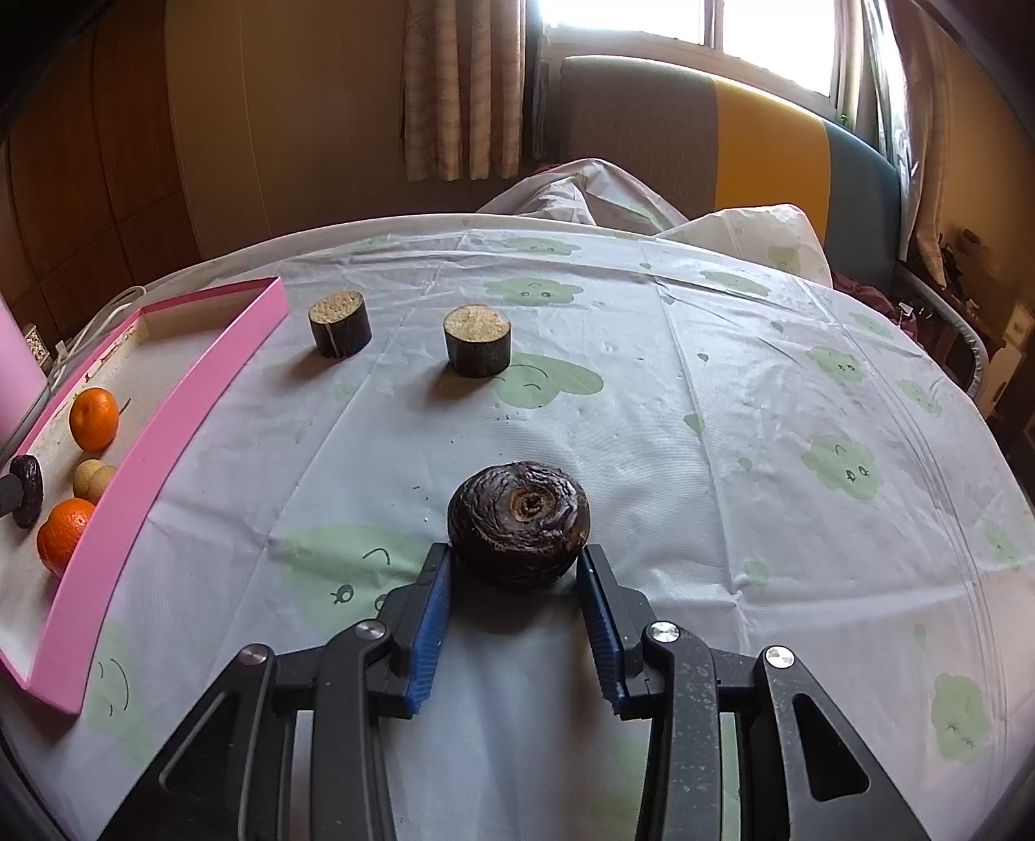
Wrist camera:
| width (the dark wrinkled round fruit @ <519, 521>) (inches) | 1.7 |
